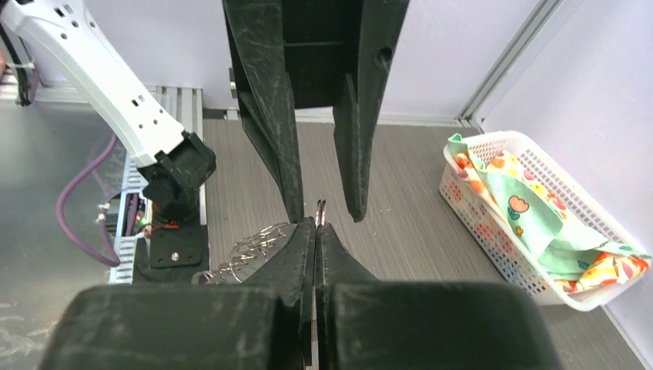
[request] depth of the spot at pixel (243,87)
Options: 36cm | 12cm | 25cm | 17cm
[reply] 17cm
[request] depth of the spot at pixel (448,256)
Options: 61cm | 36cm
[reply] 61cm
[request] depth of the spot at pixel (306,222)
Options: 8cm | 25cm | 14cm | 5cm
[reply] 14cm
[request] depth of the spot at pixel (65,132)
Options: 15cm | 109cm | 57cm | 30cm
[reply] 57cm
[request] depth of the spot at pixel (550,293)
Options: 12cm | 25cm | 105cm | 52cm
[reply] 52cm
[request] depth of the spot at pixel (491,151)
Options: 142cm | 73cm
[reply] 73cm
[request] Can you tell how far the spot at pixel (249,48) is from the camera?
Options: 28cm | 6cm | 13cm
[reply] 13cm
